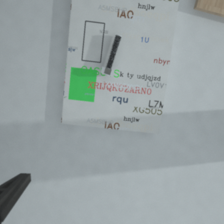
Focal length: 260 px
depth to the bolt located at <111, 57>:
36.1 centimeters
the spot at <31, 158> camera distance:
40.6 centimeters
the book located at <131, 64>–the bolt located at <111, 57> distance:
3.2 centimeters
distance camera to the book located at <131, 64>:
37.5 centimeters
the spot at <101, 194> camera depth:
42.0 centimeters
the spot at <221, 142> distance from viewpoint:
40.9 centimeters
